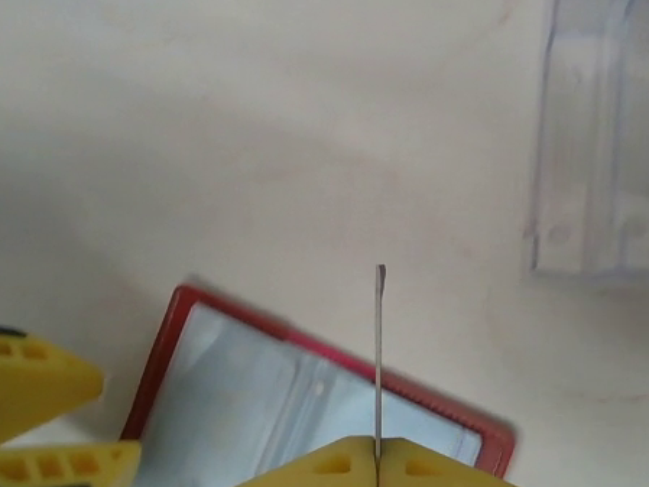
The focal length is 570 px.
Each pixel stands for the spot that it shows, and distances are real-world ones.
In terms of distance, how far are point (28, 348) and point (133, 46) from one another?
0.161 m

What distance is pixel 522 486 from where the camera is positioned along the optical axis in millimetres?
193

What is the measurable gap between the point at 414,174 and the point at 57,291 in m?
0.194

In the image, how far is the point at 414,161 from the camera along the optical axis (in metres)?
0.232

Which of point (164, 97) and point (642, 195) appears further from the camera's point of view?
point (164, 97)

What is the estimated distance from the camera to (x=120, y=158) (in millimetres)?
298

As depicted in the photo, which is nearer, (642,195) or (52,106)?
(642,195)

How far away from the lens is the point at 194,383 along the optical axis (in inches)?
10.05

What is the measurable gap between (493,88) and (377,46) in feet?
0.183

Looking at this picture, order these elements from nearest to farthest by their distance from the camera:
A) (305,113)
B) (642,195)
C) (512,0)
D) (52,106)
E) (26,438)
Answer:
1. (642,195)
2. (512,0)
3. (305,113)
4. (26,438)
5. (52,106)

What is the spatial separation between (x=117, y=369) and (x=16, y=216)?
0.112m

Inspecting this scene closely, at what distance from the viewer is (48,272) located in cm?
30.6

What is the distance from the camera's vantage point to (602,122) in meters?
0.203

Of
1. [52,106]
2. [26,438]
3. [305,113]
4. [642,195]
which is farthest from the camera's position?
[52,106]

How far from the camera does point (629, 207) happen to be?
194 mm

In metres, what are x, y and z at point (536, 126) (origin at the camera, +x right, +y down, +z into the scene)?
(0.082, -0.045, 0.213)

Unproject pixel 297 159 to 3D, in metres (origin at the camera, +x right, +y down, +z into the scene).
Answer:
(-0.012, -0.037, 0.255)

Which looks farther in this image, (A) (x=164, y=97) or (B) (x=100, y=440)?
(A) (x=164, y=97)

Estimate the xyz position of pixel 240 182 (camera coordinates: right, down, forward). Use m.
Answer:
(-0.038, -0.028, 0.265)

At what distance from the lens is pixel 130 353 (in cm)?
27.5

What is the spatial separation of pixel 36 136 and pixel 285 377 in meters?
0.202

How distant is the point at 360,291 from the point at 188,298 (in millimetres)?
84

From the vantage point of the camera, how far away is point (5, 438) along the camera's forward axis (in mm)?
241
